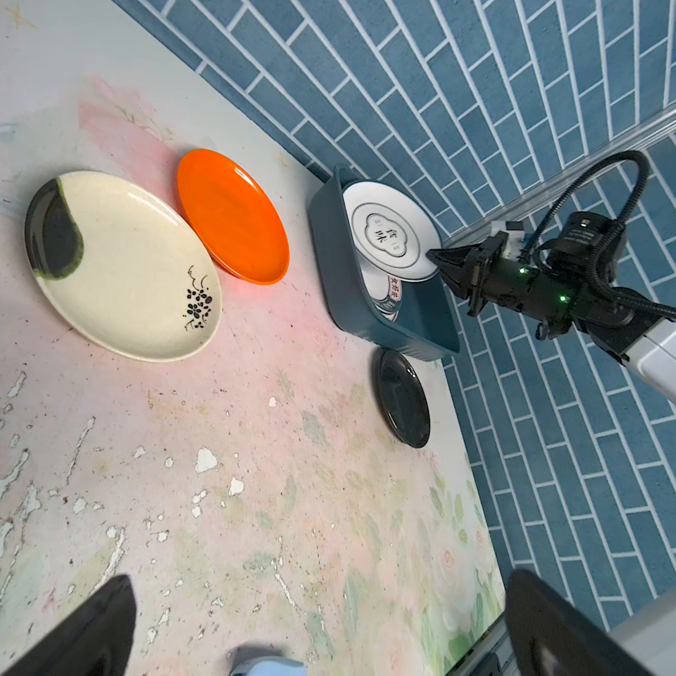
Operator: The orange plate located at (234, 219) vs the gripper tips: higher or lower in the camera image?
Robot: In the camera image, the orange plate located at (234, 219) appears higher than the gripper tips.
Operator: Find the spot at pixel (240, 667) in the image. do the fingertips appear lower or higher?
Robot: The fingertips are higher in the image.
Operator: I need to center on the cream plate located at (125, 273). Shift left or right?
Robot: Left, I think.
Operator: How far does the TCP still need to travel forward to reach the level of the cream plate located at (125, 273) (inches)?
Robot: Roughly 9.8 in.
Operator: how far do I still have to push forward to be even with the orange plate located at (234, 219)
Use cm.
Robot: 39.7 cm ahead.
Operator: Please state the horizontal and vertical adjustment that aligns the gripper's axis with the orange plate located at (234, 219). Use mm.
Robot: It's 93 mm left and 37 mm up in the gripper's frame.
